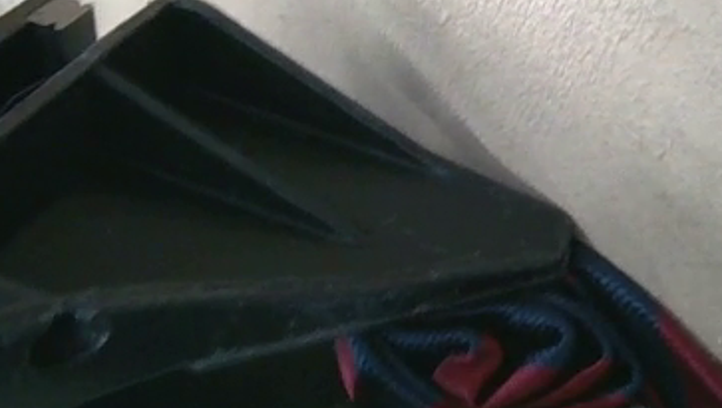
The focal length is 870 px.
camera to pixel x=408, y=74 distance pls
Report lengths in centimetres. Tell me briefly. The distance between the lens and pixel x=408, y=74 is 17 centimetres.
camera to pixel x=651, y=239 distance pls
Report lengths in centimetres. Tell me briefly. The distance between the lens and pixel x=651, y=239 is 13 centimetres.
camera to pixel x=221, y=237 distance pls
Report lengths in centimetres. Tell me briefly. The distance between the lens and pixel x=221, y=237 is 14 centimetres.
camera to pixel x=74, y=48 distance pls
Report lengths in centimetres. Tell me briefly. The distance between the lens and pixel x=74, y=48 is 15 centimetres.
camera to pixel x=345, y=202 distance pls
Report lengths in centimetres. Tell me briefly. The distance between the lens and pixel x=345, y=202 is 14 centimetres.
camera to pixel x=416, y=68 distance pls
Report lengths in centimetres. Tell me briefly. The distance between the lens and pixel x=416, y=68 is 17 centimetres.
